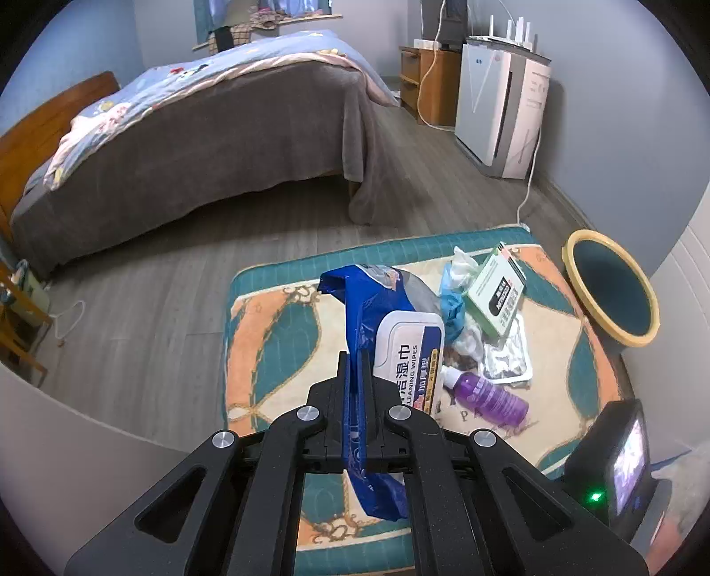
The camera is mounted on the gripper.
[request] Say how much deeper the surface at (151, 313) sits than the surface at (307, 302). Report lengths in cm. A rough figure will do. Don't use digits.
[reply] Twenty-nine centimetres
[request] Are the camera and the surface at (187, 86) separated by more than 100 centimetres? (Y/N)
[reply] N
[request] Determine whether the surface at (285, 123) is positioned at a distance of less than 40 centimetres from the camera. (Y/N)
[reply] N
[request] Based on this photo, what's the distance between the surface at (305, 96) and the surface at (307, 302) (cm)? A rough figure will do. Don't use digits.
[reply] Fifty-five centimetres
[request] If you measured straight from the surface at (320, 154) to the surface at (151, 313) with a ruler, what would you get (cm)? A rough figure will do. Don't use digits.
[reply] Sixty-eight centimetres
[request] Which is nearest the camera out of the surface at (320, 154) and the surface at (305, 96)?
[reply] The surface at (305, 96)
